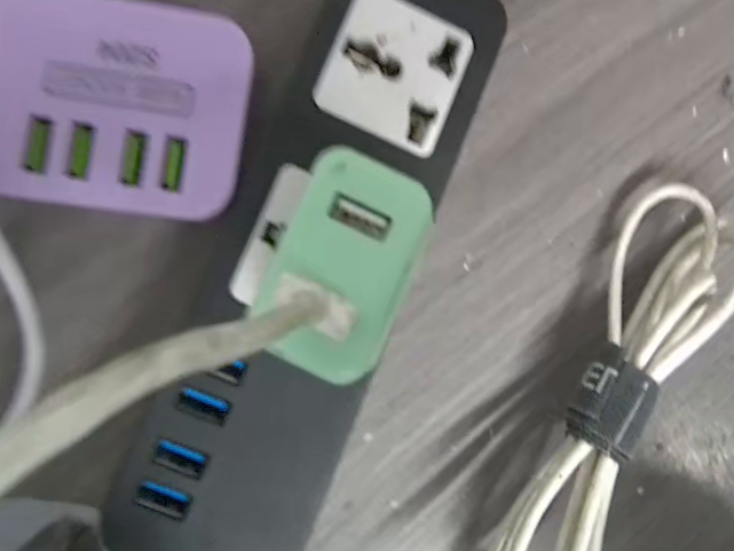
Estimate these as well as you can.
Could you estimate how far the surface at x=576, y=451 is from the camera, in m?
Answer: 0.232
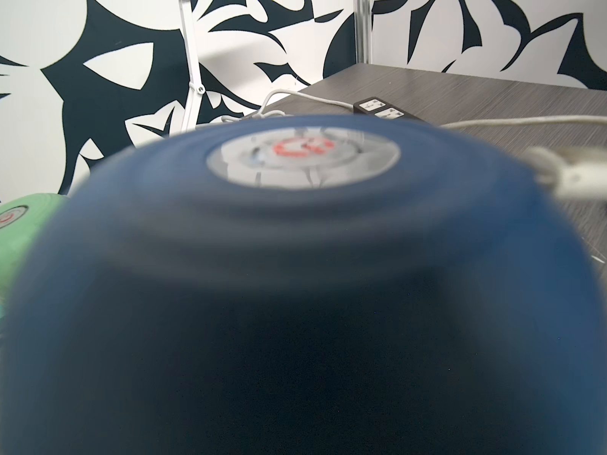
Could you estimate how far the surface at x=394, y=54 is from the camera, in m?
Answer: 0.695
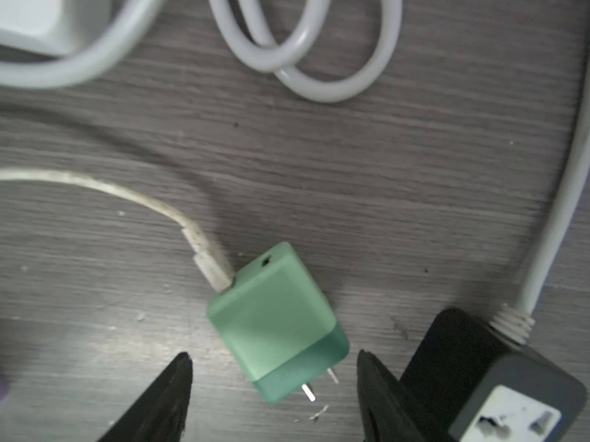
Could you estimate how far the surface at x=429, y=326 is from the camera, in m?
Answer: 0.128
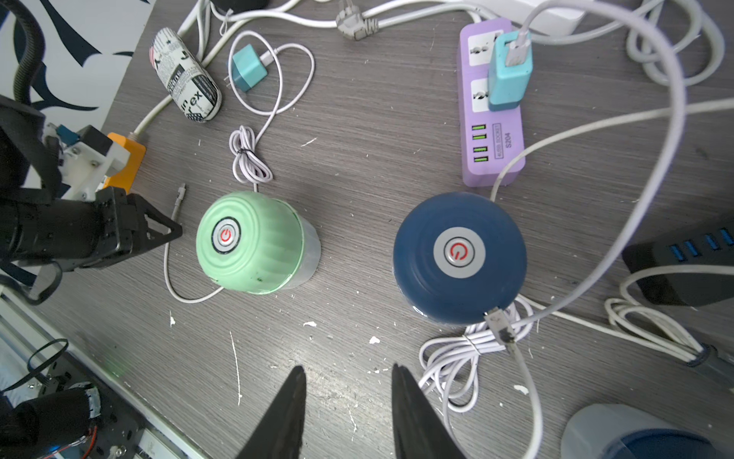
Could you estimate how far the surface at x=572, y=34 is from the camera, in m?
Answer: 0.267
